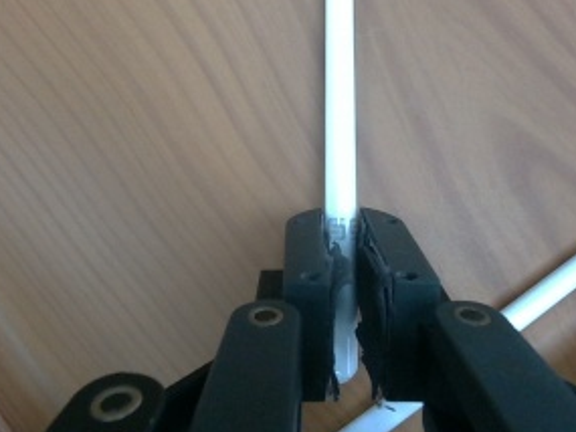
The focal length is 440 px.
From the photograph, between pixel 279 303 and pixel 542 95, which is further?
pixel 542 95

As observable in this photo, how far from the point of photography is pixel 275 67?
113 millimetres

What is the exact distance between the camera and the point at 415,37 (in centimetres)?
11.2

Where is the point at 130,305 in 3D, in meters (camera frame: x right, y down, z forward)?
(-0.040, 0.023, 0.113)

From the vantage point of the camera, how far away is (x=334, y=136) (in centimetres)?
11.1

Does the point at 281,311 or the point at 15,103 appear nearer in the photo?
the point at 281,311

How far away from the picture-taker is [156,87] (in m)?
0.113

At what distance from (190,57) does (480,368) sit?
0.318 feet

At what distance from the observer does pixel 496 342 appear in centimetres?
6.2

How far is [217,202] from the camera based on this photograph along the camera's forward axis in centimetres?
11.3

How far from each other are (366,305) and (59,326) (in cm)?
8.0

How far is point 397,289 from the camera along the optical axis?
0.072 m

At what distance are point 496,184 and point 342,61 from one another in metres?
0.051

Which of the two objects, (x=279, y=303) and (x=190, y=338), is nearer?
(x=279, y=303)

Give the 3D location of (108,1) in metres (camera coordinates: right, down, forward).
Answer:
(-0.046, -0.055, 0.114)

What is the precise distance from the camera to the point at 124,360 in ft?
0.371

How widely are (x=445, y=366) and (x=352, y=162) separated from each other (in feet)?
0.199

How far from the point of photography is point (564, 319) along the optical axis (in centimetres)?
11.1

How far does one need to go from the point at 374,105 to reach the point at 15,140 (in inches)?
3.63

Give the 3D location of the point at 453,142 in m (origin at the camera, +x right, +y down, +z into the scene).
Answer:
(0.043, -0.019, 0.112)

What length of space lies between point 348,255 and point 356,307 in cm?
1.1
